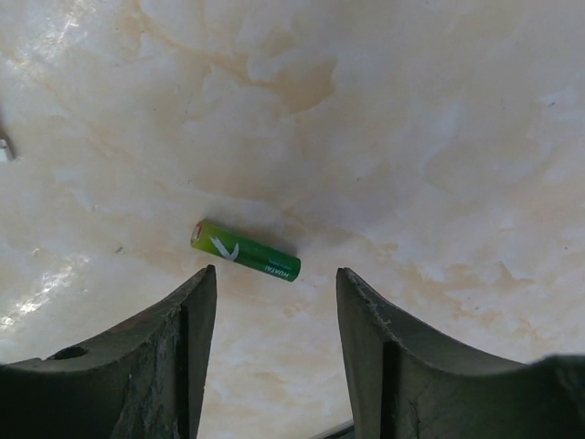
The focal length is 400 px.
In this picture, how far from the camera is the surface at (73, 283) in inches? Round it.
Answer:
6 inches
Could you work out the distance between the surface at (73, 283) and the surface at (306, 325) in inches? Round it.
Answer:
4 inches
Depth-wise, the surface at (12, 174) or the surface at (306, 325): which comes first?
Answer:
the surface at (12, 174)
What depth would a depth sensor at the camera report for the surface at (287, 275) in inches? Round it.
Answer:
6 inches
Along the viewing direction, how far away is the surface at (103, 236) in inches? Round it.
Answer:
6 inches
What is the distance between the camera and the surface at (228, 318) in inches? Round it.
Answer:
7 inches
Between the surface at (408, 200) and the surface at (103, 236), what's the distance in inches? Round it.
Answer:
5 inches
